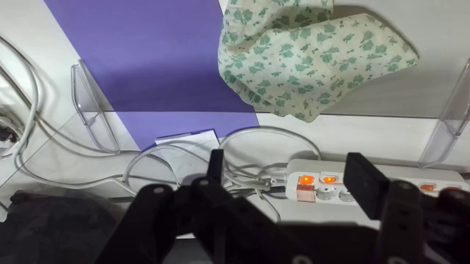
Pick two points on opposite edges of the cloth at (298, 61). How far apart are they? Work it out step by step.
True span ≈ 28.2 cm
Opposite edges: (217, 61), (418, 61)
Span in the image = 418 - 217 = 201 px
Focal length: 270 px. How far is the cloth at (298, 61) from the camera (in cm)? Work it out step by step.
Distance = focal length * true span / span in the image = 270 * 28.2 / 201 = 37.9 cm
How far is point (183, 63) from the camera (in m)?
0.440
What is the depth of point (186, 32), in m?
0.409
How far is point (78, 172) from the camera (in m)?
0.632
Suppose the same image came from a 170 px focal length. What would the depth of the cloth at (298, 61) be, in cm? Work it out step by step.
Distance = focal length * true span / span in the image = 170 * 28.2 / 201 = 23.9 cm
